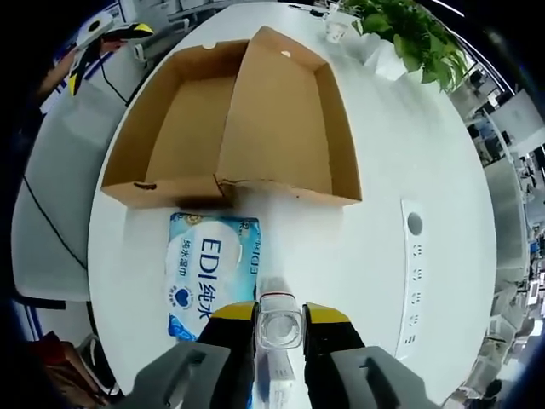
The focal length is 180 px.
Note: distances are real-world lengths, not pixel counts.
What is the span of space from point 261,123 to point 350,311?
26.1 cm

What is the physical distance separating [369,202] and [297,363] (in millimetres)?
256

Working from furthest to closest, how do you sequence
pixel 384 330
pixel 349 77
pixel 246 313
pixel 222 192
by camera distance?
1. pixel 349 77
2. pixel 384 330
3. pixel 222 192
4. pixel 246 313

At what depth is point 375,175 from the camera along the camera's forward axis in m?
0.26

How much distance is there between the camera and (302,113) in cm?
22.8

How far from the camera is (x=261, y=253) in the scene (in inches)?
8.53

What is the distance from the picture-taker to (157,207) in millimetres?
210

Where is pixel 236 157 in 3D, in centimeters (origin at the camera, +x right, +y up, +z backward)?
(-4.0, 5.6, -15.0)

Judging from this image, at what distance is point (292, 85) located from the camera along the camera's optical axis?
22.5 cm

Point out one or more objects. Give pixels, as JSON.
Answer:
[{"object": "clear ribbed bottle", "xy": [278, 325]}]

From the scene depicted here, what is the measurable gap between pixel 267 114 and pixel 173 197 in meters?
0.14

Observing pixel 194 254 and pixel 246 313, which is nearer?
pixel 246 313

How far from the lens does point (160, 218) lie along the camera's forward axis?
0.690 ft

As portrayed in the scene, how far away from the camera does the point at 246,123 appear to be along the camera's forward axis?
161mm

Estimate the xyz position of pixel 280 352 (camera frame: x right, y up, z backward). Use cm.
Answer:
(-0.1, -17.2, -18.7)

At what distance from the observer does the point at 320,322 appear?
82 mm

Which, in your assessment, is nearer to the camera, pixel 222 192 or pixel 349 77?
pixel 222 192

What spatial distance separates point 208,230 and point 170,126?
0.23m
